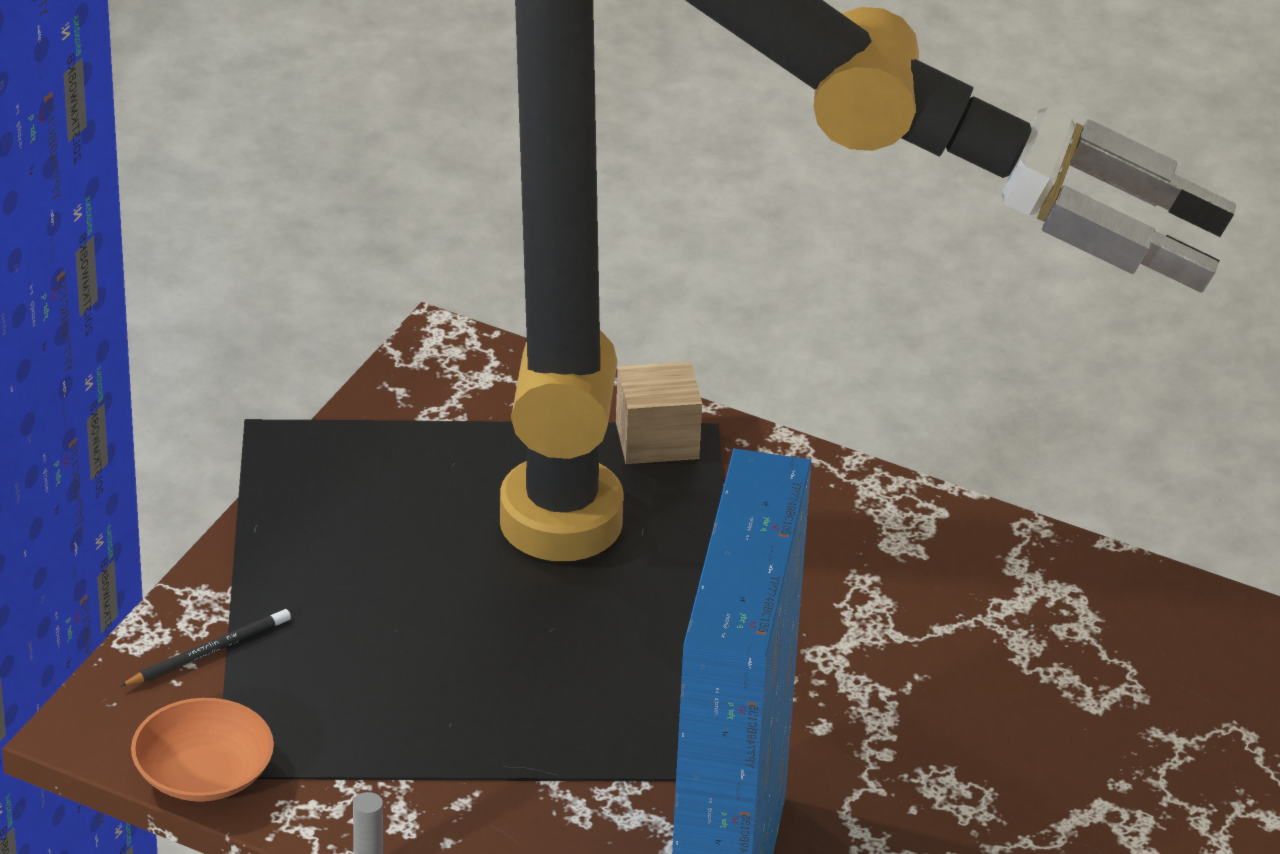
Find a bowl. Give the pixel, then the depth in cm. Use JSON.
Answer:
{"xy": [202, 748], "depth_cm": 284.9}

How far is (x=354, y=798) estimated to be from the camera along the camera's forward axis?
8.933 feet

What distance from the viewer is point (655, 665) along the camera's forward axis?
2939 mm

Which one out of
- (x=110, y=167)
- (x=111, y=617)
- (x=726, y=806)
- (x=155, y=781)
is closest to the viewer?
(x=726, y=806)

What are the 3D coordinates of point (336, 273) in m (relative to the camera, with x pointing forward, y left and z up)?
(4.790, 0.359, 0.181)

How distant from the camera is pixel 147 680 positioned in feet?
9.528

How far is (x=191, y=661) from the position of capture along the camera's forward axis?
292.1cm

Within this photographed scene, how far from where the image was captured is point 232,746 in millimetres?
2850

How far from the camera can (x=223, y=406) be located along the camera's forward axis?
4.588m

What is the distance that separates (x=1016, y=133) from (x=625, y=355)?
1.889 meters

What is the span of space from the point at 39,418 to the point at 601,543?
0.600 meters

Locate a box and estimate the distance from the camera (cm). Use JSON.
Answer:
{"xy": [742, 662], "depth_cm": 250.1}

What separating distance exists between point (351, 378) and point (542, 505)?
0.830 feet

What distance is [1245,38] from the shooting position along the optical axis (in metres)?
5.249

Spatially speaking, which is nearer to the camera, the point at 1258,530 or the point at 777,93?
the point at 1258,530

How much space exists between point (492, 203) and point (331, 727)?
2.091 m

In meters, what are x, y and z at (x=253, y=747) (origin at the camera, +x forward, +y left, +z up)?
(2.842, 0.271, -0.225)

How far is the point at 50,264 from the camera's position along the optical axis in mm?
3315

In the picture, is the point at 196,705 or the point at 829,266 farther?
the point at 829,266
